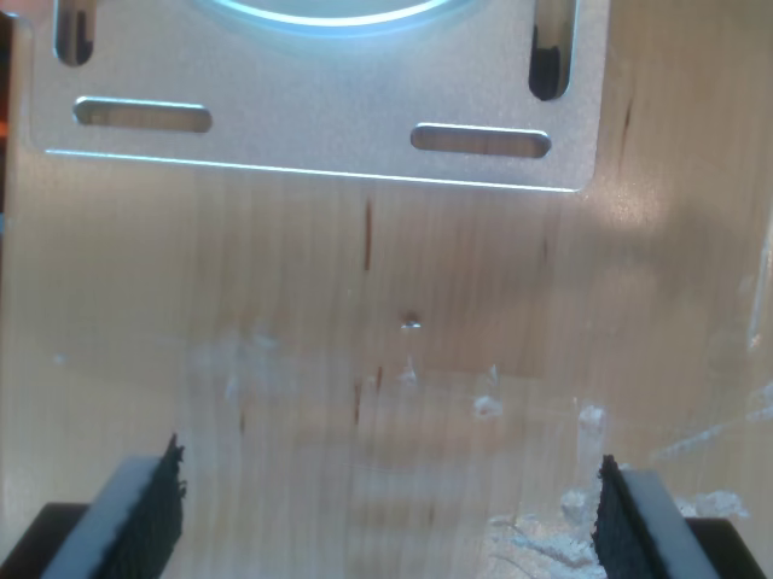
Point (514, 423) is 0cm above the tabletop.
